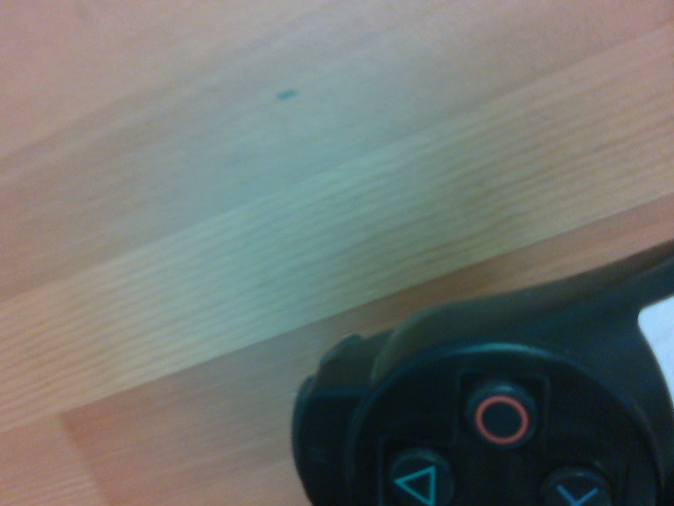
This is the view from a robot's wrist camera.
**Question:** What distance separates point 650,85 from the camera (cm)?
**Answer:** Somewhere near 18.7 cm.

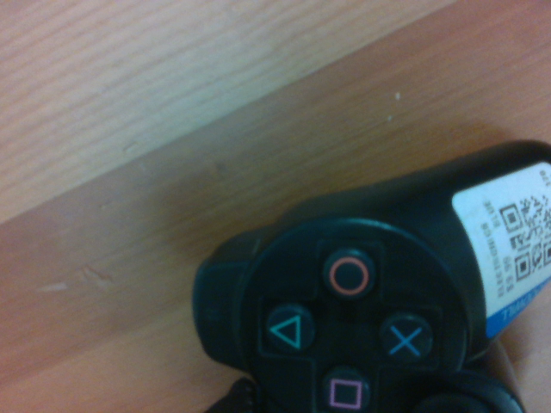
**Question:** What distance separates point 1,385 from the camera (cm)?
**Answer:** Somewhere near 15.4 cm.

